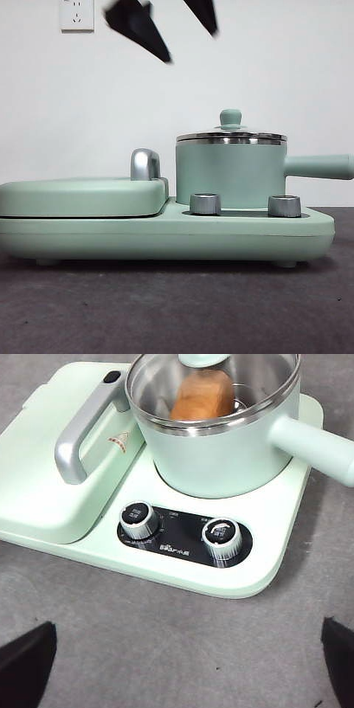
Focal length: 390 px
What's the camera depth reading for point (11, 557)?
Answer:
Around 0.476 m.
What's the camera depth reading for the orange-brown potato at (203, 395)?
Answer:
Around 0.344 m.
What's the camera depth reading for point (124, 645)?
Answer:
Around 0.373 m.
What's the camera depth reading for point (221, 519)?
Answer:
Around 0.340 m.
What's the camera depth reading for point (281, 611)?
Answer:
Around 0.355 m.
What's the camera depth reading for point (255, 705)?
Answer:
Around 0.314 m.
